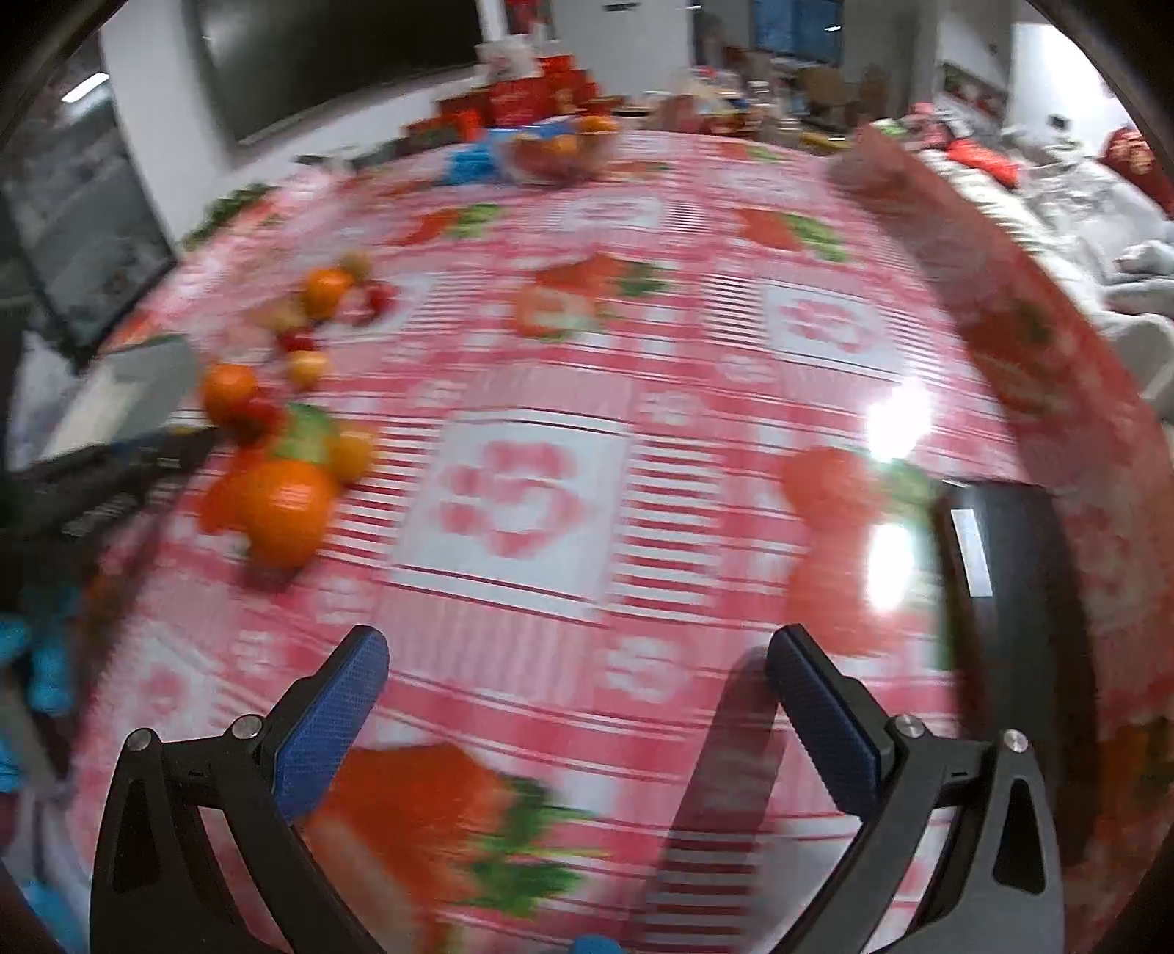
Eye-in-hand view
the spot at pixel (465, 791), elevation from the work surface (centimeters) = 0.0
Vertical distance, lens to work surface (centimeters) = 12.1
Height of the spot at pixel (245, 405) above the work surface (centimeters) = 1.8
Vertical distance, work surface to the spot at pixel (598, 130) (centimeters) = 4.5
